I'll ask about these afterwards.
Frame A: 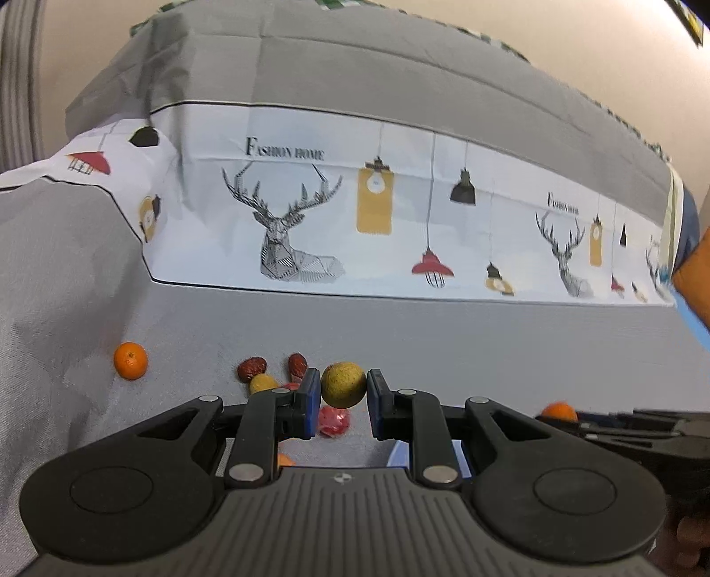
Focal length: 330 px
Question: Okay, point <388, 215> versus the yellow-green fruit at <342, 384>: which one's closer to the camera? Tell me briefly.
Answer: The yellow-green fruit at <342, 384>, it seems.

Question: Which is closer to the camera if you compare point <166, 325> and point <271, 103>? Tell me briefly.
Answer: Point <166, 325>, it seems.

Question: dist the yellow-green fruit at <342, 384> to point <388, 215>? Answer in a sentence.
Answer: I'd say 17.1 inches.

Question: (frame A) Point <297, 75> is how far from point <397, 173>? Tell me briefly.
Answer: Around 9.3 inches.

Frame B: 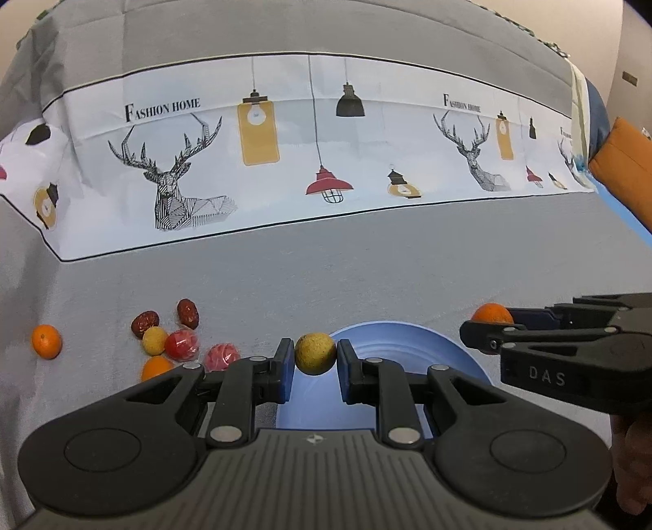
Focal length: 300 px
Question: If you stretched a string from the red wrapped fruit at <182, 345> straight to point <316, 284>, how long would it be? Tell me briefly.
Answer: Around 6.5 inches.

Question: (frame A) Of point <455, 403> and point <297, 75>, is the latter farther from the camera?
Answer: Yes.

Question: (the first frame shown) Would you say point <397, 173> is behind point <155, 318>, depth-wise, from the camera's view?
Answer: Yes.

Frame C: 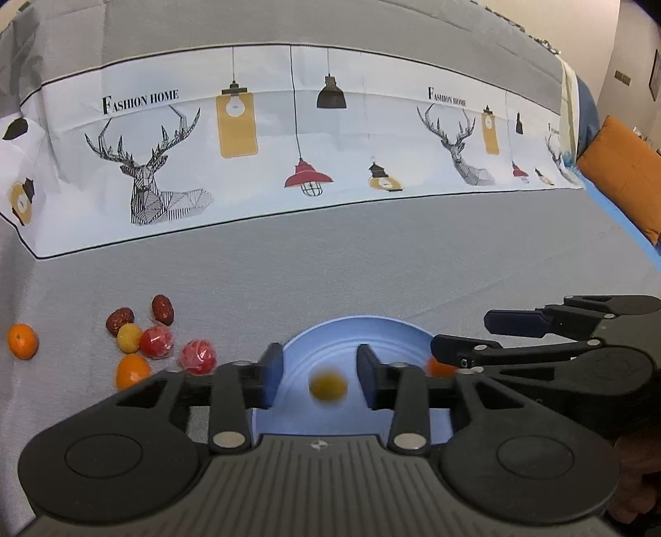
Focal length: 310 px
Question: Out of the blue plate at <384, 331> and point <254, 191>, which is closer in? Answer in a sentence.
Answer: The blue plate at <384, 331> is the nearer one.

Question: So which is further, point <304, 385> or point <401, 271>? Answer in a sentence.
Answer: The farther one is point <401, 271>.

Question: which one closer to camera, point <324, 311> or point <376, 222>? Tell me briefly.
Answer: Going with point <324, 311>.

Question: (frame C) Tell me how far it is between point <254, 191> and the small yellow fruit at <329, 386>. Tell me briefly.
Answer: 12.1 inches or so.

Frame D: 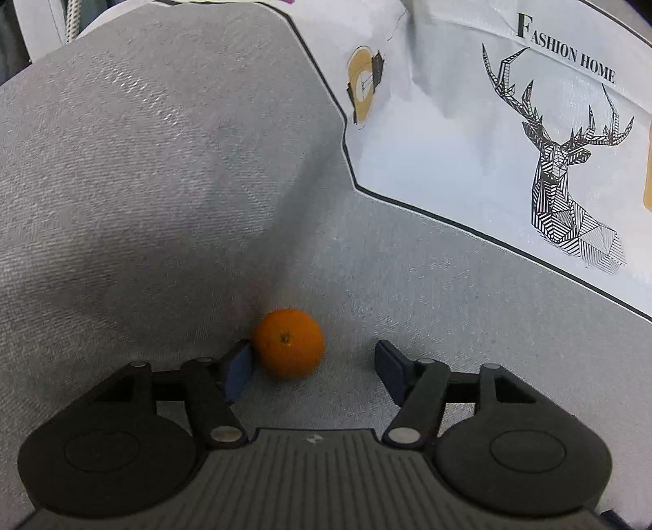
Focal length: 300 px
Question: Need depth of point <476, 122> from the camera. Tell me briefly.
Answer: 9.5 inches or so.

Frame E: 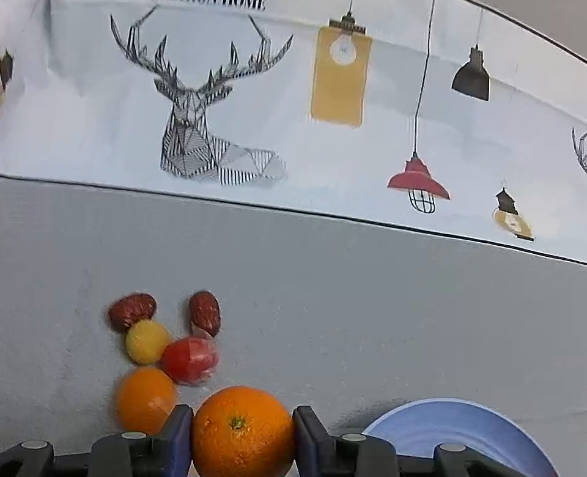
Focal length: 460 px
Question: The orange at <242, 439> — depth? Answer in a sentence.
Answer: The depth is 4.8 inches.

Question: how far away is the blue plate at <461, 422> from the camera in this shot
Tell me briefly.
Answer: About 11.0 inches from the camera.

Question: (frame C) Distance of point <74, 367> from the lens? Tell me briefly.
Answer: Roughly 8.6 inches.

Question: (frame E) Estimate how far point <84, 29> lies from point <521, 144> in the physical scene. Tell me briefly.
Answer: Around 21.3 inches.

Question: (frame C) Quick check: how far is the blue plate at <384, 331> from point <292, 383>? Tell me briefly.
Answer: ~4.0 inches

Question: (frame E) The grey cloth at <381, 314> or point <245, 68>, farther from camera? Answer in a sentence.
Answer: Point <245, 68> is more distant.

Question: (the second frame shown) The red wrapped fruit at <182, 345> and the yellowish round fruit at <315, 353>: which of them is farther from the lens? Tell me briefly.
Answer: The red wrapped fruit.

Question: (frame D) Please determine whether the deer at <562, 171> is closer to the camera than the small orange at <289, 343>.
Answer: No.

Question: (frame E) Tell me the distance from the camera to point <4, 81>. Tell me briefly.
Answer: About 13.1 inches from the camera.

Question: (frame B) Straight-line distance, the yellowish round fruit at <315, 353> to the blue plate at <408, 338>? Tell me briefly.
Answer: Best guess: 6.8 inches.

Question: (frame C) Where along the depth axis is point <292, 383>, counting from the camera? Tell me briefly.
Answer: Roughly 9.8 inches.

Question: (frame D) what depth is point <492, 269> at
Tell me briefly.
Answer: Maybe 7.5 inches.

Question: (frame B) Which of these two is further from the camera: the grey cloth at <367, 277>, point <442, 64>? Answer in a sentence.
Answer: Point <442, 64> sits farther back.

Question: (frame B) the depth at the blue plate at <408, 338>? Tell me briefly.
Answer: Estimated at 11.1 inches.

